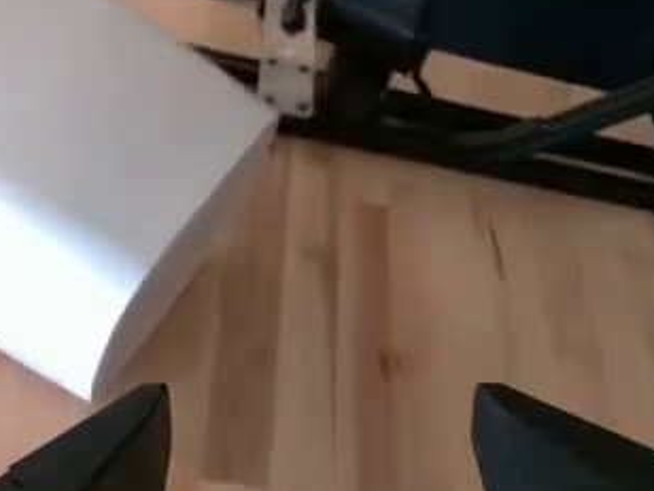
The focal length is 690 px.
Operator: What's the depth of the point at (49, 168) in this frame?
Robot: 0.327 metres
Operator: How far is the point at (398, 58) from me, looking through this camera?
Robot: 0.561 metres
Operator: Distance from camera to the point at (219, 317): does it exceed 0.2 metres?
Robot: yes
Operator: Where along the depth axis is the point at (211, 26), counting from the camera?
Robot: 0.691 metres
